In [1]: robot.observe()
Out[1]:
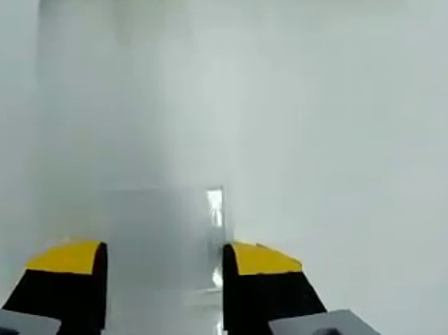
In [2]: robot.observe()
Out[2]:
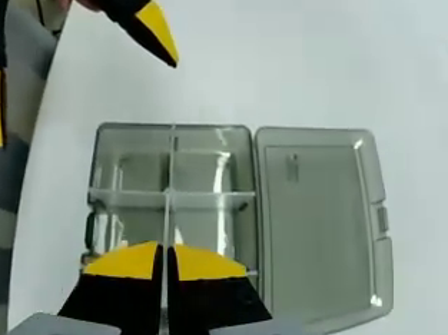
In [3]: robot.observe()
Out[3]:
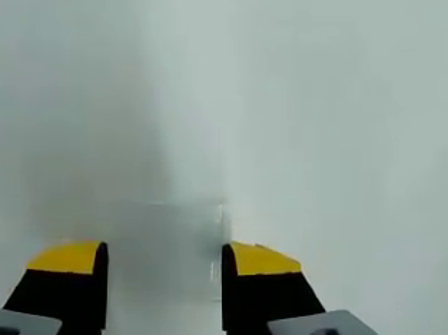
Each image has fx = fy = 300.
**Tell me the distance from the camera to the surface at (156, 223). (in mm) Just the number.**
126

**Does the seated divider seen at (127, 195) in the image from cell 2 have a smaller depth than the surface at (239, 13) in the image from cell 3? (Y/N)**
N.

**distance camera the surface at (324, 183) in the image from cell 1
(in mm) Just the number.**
143

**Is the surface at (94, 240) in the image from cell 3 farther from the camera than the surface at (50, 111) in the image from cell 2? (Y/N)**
N.

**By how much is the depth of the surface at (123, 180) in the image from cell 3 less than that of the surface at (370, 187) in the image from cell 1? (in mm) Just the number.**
27

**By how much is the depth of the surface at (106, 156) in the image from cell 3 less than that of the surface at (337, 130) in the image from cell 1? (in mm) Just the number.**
26

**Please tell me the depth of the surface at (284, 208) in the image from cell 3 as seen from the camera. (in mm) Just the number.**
139

